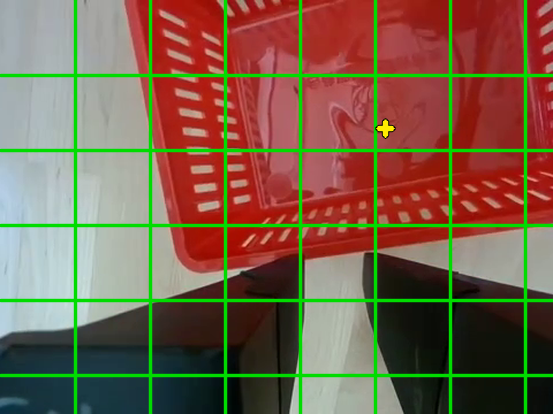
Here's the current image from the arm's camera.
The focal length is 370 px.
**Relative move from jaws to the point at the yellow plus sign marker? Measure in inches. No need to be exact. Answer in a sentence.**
That's 1 inch to the right, 1 inch up and 3 inches forward.

